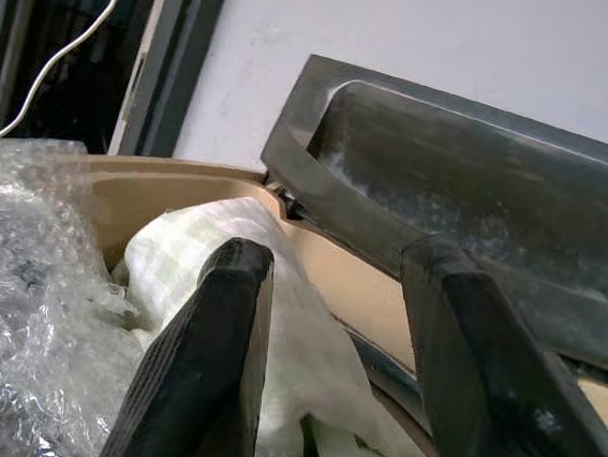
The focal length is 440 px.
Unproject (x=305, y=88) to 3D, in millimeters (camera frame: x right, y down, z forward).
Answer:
(1, -152, 469)

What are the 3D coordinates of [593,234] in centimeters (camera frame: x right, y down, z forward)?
(21.6, 0.4, 32.1)

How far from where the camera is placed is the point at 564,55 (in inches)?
18.99

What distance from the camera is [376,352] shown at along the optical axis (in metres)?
0.383

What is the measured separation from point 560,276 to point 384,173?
0.573ft

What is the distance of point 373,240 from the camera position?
1.319 ft

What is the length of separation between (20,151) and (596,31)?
0.554 m

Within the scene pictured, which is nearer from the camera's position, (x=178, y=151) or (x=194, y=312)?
(x=194, y=312)

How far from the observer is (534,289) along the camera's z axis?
33.0cm

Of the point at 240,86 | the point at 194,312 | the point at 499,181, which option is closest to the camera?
the point at 194,312

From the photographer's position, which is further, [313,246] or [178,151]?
[178,151]

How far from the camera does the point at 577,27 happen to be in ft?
1.562

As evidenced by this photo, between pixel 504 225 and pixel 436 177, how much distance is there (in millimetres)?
73

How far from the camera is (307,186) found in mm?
448

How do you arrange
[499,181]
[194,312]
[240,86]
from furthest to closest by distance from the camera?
[240,86], [499,181], [194,312]

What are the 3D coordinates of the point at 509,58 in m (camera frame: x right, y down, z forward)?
(0.246, -0.204, 0.515)

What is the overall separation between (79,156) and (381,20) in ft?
1.559

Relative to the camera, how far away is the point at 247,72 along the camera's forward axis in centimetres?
73.7

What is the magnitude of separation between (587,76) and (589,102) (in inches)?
1.14

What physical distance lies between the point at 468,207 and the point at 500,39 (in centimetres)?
27.3

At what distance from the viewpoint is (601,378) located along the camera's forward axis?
30.3 centimetres

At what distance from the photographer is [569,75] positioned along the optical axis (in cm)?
47.9

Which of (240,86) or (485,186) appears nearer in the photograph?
(485,186)
